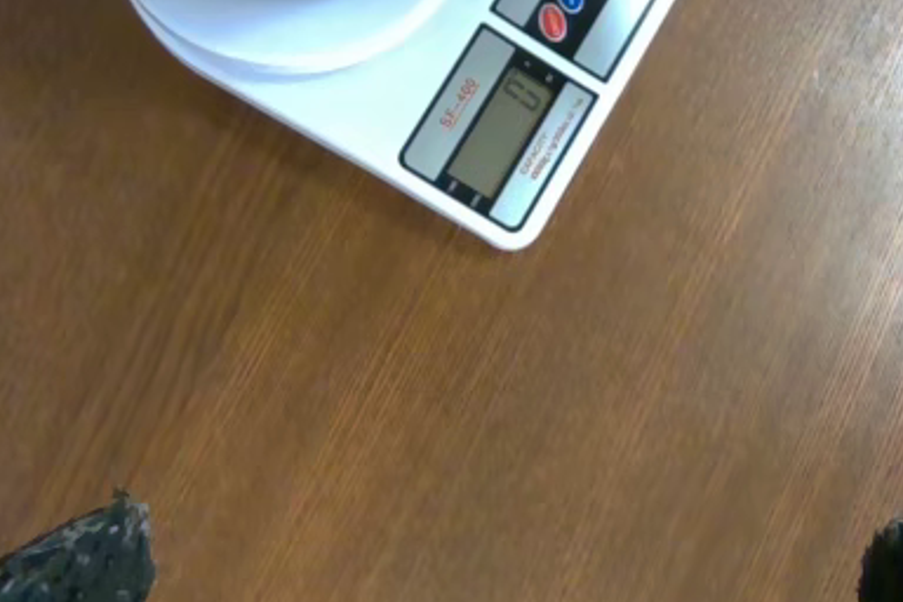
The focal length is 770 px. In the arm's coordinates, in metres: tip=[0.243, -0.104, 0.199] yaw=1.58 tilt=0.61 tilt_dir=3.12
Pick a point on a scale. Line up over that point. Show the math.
Scale: at (440, 59)
Going straight down, the gripper lands at: (506, 457)
Gap right in the picture ≈ -0.028 m
Gap up in the picture ≈ 0.155 m
Picture right, in the arm's axes = (cos(yaw), sin(yaw)) = (cos(1.58), sin(1.58)) = (-0.009, 1.000)
Picture up, in the arm's axes = (-sin(yaw), cos(yaw)) = (-1.000, -0.009)
Move = gap right × picture right + gap up × picture up = -0.028 × (-0.009, 1.000) + 0.155 × (-1.000, -0.009) = (-0.155, -0.029) m
Target = tip + move = (0.243, -0.104) + (-0.155, -0.029) = (0.088, -0.133) m
Length of the move = √((-0.155)² + (-0.029)²) = 0.158 m
Lined up before moving (within 0.02 m)? 0.158 ≥ 0.02, so no
